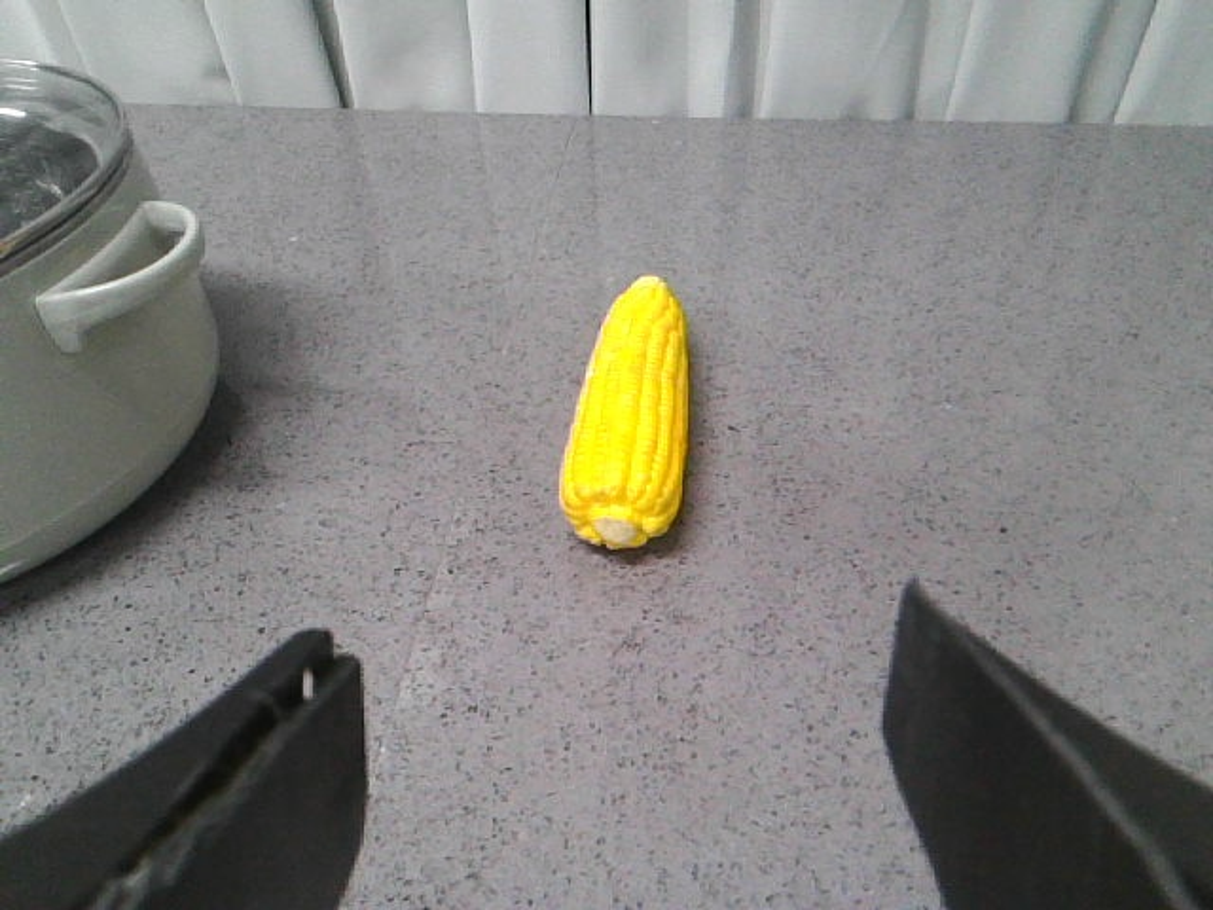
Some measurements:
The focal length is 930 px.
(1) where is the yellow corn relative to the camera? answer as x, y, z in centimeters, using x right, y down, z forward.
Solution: 1.0, 0.9, 37.5
